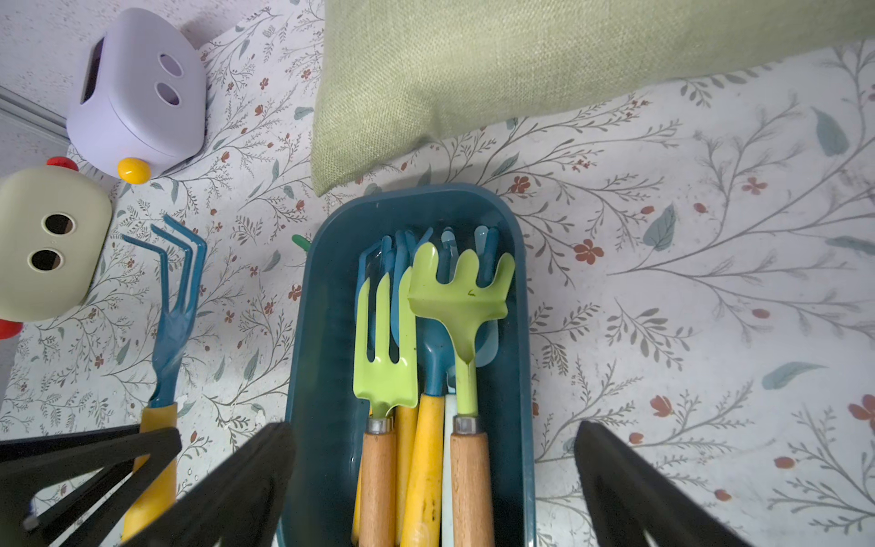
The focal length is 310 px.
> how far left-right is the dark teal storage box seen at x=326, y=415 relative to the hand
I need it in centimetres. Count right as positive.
-8.6
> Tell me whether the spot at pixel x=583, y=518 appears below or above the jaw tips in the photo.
below
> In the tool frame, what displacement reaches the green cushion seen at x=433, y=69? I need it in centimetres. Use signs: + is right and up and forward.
[-0.3, 10.6, 15.9]
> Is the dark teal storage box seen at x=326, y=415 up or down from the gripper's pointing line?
down
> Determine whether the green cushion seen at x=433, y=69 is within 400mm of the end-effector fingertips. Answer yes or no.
yes
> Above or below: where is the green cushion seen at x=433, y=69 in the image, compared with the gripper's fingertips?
above
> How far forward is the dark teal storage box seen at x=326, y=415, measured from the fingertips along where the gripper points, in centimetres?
10.3
